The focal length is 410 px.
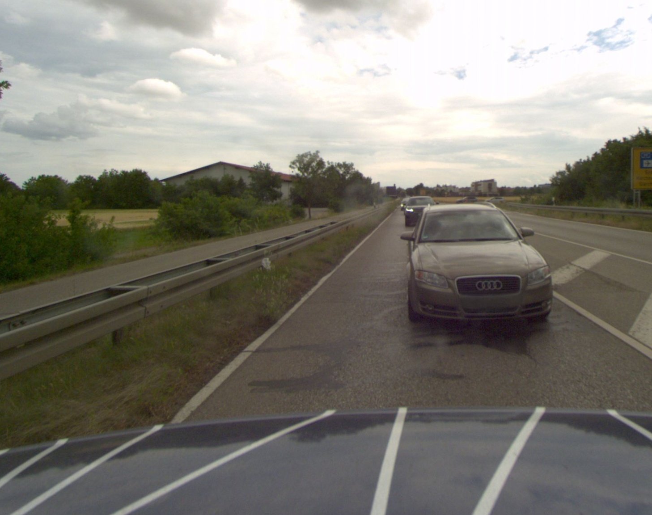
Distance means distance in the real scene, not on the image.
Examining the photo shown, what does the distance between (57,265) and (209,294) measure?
7.61m

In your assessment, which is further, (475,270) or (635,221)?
(635,221)

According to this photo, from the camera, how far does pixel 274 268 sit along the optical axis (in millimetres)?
9427

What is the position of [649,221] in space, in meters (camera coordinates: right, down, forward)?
(13.40, -1.35, 14.57)

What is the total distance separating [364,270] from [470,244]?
3.91 meters

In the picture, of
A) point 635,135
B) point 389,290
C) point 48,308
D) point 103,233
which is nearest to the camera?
point 389,290

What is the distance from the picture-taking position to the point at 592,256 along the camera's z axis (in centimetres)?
952

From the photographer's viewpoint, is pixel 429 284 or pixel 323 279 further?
pixel 323 279

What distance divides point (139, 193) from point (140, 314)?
3333 inches

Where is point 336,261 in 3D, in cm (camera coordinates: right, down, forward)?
(40, 7, 1097)

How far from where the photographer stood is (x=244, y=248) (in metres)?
16.2

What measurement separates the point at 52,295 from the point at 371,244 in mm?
9133

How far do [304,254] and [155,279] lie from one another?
11.2ft

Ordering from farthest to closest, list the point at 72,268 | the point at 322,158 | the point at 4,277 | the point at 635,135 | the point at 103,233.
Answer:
the point at 322,158 → the point at 635,135 → the point at 103,233 → the point at 72,268 → the point at 4,277

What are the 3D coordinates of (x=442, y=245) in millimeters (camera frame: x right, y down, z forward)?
(1984, -201, 6600)

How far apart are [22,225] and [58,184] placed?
8809cm

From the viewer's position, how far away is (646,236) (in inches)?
496

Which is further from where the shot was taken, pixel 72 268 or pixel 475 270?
pixel 72 268

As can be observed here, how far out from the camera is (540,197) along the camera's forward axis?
124ft

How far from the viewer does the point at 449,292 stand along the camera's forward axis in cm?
430

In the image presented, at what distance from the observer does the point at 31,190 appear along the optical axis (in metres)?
88.3

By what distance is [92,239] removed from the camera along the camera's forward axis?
44.1 feet

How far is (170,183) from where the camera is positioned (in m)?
81.9
